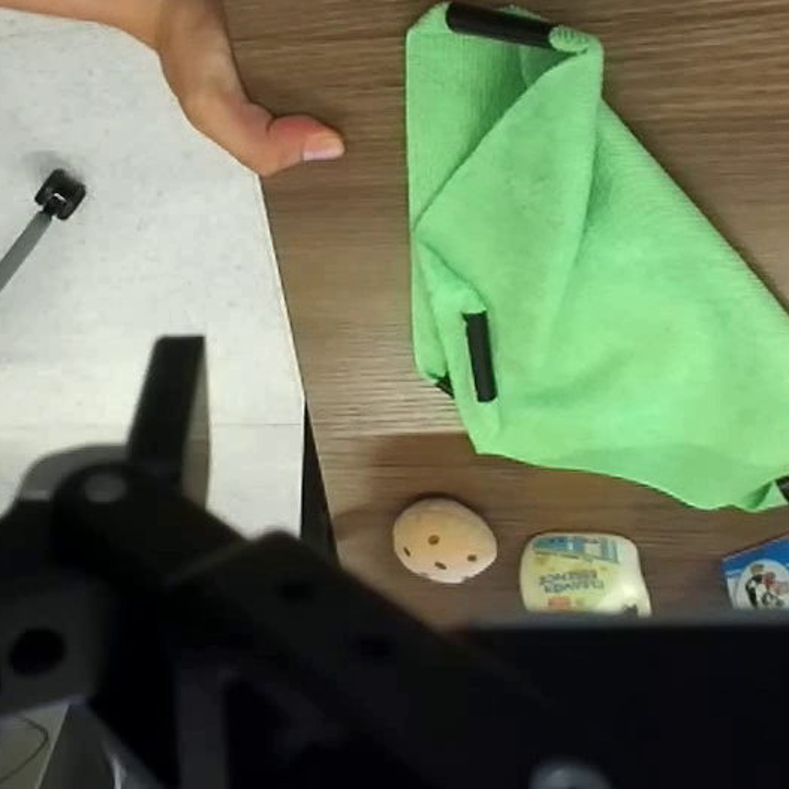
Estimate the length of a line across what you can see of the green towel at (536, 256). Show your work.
True span: about 14.7 cm
Opposite edges: (412, 256), (738, 256)
Span in pixels = 738 - 412 = 326 px
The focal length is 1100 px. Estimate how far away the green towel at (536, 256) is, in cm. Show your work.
Distance = focal length * true span / span in pixels = 1100 * 14.7 / 326 = 49.6 cm
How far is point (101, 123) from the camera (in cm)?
142.3
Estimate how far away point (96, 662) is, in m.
0.114
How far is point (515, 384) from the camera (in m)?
0.548
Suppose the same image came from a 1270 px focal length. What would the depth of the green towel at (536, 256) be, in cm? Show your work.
Distance = focal length * true span / span in pixels = 1270 * 14.7 / 326 = 57.3 cm
